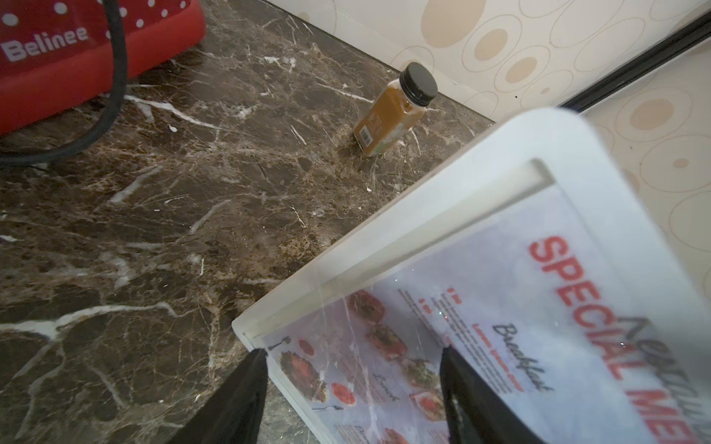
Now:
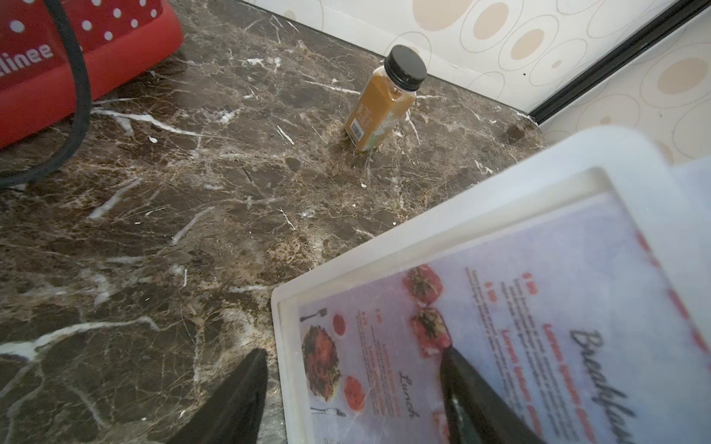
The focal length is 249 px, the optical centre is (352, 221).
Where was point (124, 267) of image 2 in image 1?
[143, 252]
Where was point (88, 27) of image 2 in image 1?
[123, 13]
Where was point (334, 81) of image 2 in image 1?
[345, 86]
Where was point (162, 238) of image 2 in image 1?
[181, 227]
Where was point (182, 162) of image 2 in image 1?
[201, 154]
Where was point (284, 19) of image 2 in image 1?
[300, 21]
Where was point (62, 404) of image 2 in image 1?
[83, 383]
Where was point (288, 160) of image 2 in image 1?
[300, 159]
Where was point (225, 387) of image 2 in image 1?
on the gripper
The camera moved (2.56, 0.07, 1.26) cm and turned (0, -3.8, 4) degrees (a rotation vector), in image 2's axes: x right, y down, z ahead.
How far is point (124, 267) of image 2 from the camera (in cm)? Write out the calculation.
Same point in image 1: (143, 252)
Lens distortion: small
Without the rotation = (143, 252) rotated by (0, 3.8, -4) degrees = (172, 264)
Disparity in x = 172 - 124 = 48 px
Pixels from centre = 172 - 352 = -180 px
Depth = (focal length × move right - pixels from centre × move ahead) / disparity = (249 × 2.56 - (-180) × 1.26) / 48 = (637.44 - (-226.8)) / 48 = 864.24 / 48 = 18.0 cm
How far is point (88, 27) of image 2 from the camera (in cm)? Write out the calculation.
Same point in image 1: (123, 13)
Lens distortion: small, but non-square pixels can throw off triangulation
Depth by eye ≈ 17.1 cm
